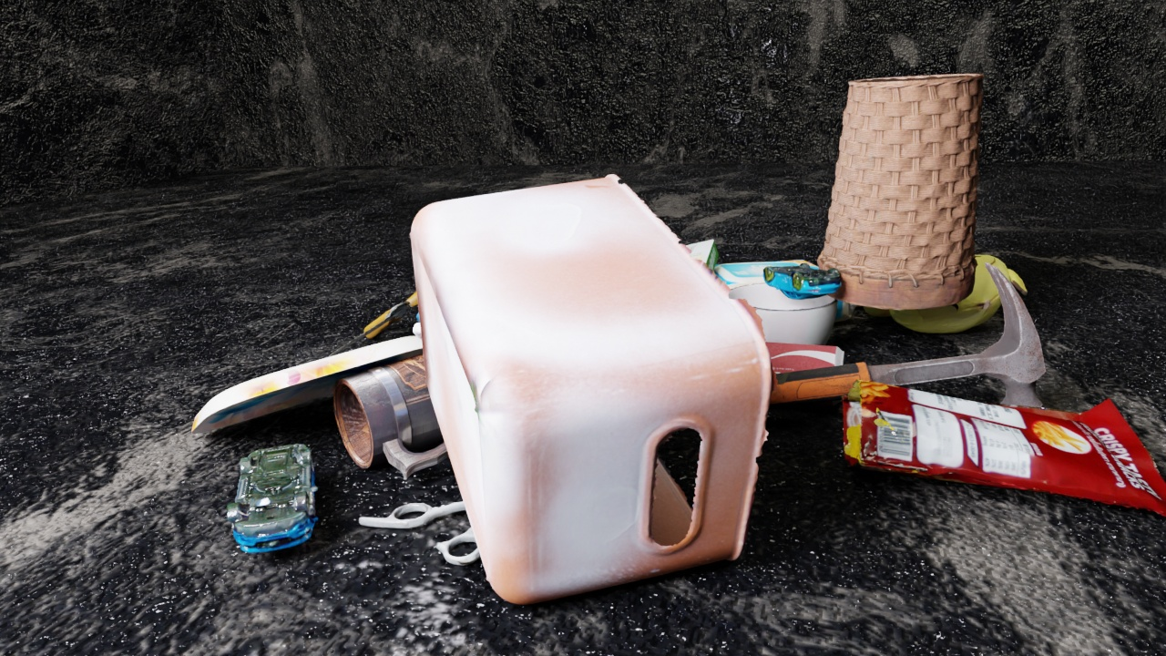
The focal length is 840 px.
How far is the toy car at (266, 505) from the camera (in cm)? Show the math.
Edges: (271, 447), (271, 551)
Real size ≈ 7.1 cm
Size in pixels = 551 - 447 = 104 px
Depth = focal length × real size / size in pixels = 840 × 7.1 / 104 = 57.3 cm
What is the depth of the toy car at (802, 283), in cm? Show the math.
Edges: (765, 283), (841, 278)
Real size ≈ 7.7 cm
Size in pixels = √((841 - 765)² + (283 - 278)²) = 76 px
Depth = focal length × real size / size in pixels = 840 × 7.7 / 76 = 85.1 cm
